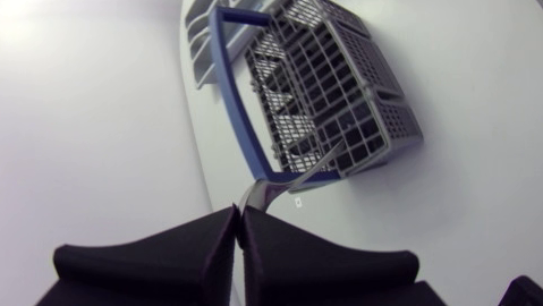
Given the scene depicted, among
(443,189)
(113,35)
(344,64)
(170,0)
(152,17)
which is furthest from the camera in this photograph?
(170,0)

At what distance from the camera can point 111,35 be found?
78.8 centimetres

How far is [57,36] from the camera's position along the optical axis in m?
0.638

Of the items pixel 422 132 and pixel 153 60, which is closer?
pixel 422 132

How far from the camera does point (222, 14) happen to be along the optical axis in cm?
25.6

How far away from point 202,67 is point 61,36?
0.616 metres

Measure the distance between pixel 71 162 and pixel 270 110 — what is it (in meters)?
0.609

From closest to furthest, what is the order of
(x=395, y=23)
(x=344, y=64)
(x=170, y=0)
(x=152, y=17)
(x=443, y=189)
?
(x=344, y=64)
(x=443, y=189)
(x=395, y=23)
(x=152, y=17)
(x=170, y=0)

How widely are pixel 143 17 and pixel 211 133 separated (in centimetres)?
68.6

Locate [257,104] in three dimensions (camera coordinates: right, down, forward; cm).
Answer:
(-2.8, -10.3, 54.5)

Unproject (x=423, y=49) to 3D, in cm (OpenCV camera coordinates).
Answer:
(19.8, -12.8, 26.8)

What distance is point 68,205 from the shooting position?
1.701 ft

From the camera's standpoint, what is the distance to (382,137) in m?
0.211

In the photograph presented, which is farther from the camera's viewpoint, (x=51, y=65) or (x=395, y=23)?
(x=51, y=65)

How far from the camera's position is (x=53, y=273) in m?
0.422

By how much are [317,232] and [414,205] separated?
7.46 inches

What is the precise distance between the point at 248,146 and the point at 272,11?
201mm

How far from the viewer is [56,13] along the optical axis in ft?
2.147

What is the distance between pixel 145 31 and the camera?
894mm

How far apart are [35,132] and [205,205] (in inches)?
23.12

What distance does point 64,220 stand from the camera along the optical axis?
49.5 cm

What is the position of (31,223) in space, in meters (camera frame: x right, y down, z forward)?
(-0.614, 0.197, 0.428)

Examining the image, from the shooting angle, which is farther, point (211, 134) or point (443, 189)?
point (211, 134)
